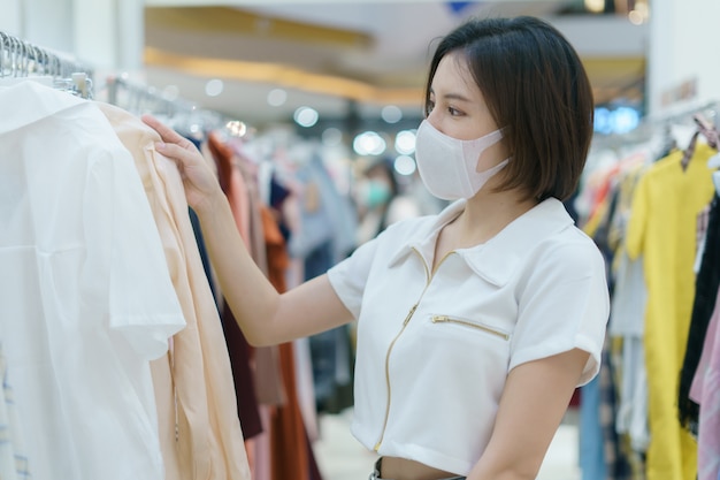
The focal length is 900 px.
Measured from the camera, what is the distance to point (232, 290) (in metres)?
1.87

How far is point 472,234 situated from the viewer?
1703 millimetres

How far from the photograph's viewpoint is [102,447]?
1377 mm

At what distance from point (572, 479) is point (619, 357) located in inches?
77.5

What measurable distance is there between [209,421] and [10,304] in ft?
1.44

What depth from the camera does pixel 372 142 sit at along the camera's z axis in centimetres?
1059

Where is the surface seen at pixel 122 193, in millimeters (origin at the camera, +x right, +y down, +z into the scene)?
(-370, -72, 1400)

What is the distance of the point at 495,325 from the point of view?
5.06 feet

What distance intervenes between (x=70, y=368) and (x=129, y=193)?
28cm

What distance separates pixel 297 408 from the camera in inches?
129

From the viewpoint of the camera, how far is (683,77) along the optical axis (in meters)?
3.83

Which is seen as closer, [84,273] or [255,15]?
[84,273]

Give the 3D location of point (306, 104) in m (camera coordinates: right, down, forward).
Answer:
(-0.58, -1.48, 9.81)

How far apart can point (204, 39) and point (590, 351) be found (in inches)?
198

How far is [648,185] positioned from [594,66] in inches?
142

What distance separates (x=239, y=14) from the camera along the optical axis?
19.4 feet

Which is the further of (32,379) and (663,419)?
(663,419)

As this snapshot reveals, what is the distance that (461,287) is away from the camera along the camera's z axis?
1.61 m

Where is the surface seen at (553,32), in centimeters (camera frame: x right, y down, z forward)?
(34, -37, 159)

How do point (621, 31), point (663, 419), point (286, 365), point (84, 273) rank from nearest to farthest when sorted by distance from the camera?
point (84, 273) < point (663, 419) < point (286, 365) < point (621, 31)

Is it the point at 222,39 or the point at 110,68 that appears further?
the point at 222,39

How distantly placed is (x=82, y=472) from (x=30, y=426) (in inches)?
4.3

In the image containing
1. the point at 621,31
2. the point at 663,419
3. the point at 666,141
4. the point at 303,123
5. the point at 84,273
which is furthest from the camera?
the point at 303,123
